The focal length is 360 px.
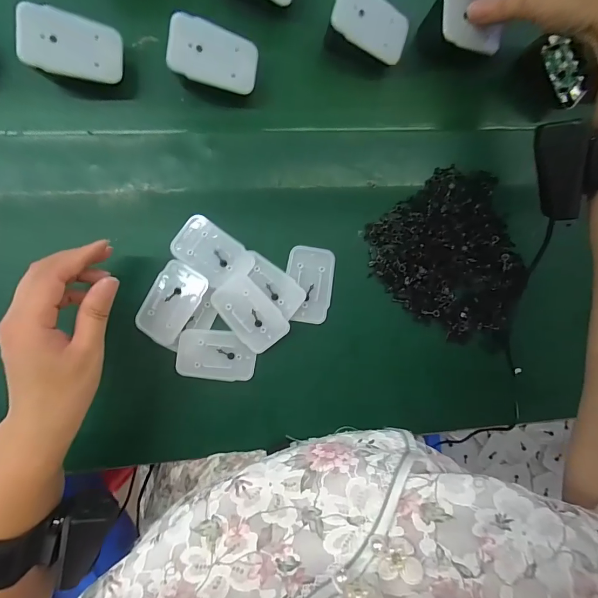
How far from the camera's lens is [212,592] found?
192 millimetres

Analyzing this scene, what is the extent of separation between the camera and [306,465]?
0.742 ft

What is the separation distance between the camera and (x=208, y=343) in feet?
1.079

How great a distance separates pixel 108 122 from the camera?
315 millimetres

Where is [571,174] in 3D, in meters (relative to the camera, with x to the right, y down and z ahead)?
(0.199, -0.091, 0.265)

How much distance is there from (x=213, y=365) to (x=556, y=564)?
0.264 meters

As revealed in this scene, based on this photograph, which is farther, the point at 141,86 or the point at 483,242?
the point at 483,242

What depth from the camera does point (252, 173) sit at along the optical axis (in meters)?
0.331

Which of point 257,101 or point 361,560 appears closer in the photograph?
point 361,560

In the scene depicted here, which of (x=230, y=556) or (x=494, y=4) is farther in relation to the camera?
(x=494, y=4)

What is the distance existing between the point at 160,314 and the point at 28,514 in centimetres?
16.2

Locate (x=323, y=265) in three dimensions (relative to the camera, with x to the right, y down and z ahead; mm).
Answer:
(22, -31, 339)

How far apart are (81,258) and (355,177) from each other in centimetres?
23.7

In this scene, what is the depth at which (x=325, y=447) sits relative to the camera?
0.232 m

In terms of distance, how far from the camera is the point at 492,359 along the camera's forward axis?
1.178ft

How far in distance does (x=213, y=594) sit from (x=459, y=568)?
12.7cm

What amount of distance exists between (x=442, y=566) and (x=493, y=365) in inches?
8.90

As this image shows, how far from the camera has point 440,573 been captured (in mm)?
179

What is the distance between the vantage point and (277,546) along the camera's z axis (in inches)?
8.03

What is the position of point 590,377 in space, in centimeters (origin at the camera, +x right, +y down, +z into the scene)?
(20.2, 5.4, 25.1)

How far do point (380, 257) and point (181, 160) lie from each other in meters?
0.201
